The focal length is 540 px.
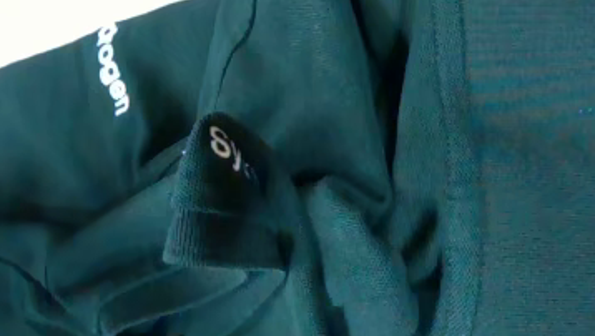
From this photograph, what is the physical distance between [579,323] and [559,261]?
0.022m

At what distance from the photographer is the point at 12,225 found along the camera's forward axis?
0.297 metres

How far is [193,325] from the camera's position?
0.759ft

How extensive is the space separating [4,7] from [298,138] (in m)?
0.200

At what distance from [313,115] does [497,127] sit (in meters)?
0.065

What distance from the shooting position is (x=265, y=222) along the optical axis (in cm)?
18.1

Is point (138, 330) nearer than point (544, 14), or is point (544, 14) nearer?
point (544, 14)

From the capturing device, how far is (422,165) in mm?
182

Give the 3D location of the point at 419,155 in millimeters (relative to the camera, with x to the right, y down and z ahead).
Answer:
(42, -4, 183)

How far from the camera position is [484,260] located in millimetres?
177

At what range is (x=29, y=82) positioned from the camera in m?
0.285

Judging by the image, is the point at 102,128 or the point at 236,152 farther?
the point at 102,128

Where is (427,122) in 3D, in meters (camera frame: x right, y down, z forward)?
(0.045, -0.016, 0.181)

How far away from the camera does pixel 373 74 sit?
0.650 ft

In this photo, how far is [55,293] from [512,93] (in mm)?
227

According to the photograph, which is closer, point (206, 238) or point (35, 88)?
point (206, 238)

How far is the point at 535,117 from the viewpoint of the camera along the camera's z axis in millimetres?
172
